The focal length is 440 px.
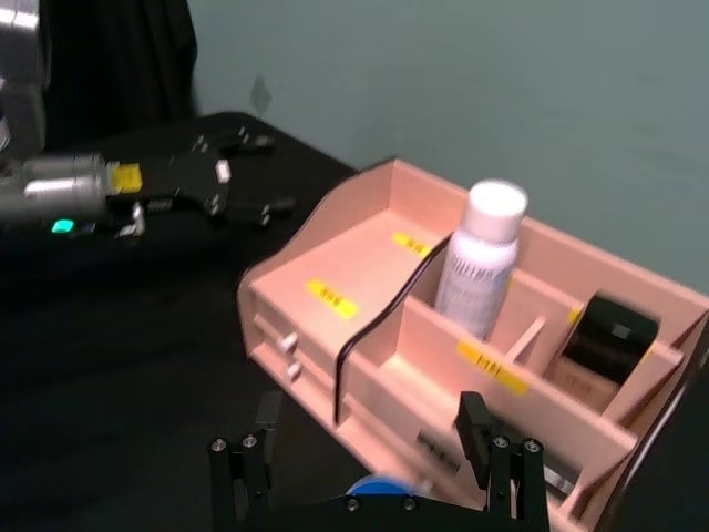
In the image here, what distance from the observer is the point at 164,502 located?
29.7cm

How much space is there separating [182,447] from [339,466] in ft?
0.394

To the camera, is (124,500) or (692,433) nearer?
(124,500)

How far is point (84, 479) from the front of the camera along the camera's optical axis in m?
0.307

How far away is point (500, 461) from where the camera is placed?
12.9 cm

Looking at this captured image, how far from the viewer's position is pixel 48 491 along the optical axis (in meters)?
0.300

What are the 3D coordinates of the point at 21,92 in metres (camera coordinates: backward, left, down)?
(-0.247, 0.189, -0.099)

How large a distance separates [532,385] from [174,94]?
0.953 metres

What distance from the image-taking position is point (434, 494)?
0.293m

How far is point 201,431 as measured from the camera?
0.338 metres

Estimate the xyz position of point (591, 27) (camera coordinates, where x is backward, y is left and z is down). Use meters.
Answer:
(-0.400, -0.222, -0.221)

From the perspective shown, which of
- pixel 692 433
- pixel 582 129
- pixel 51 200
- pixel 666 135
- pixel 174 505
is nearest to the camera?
pixel 174 505

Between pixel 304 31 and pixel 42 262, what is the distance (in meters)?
0.488

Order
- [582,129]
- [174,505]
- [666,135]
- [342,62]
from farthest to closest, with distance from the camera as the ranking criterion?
[342,62]
[582,129]
[666,135]
[174,505]

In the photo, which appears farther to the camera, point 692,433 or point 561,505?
point 692,433

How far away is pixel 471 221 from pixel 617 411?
0.534 ft

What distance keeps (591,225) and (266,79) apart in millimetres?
600

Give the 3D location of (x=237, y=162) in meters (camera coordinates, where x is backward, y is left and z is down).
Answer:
(-0.701, 0.183, -0.167)

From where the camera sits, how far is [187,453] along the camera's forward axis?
12.74 inches

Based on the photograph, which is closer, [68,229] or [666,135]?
[68,229]

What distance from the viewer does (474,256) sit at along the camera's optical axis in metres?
0.272

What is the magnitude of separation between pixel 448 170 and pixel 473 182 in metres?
0.041

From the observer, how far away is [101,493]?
0.300 metres
